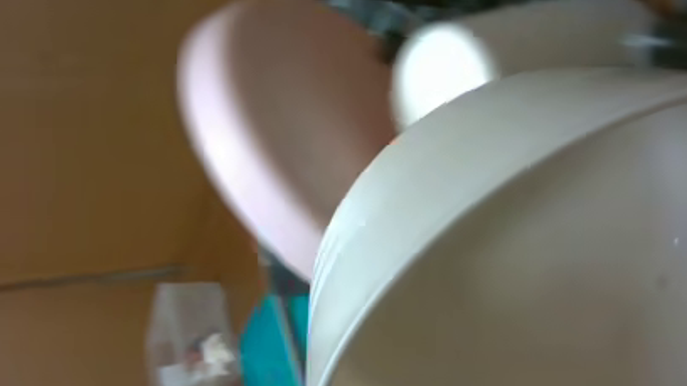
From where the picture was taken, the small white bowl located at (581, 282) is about 0.149 meters away.
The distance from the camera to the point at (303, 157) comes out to 0.208 meters.
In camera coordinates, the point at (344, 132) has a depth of 0.231 meters.
